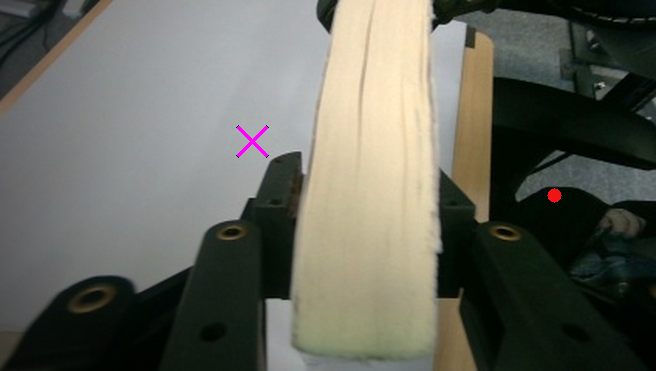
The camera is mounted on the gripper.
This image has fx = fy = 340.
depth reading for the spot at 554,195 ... 42 cm.
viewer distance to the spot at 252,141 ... 37 cm.
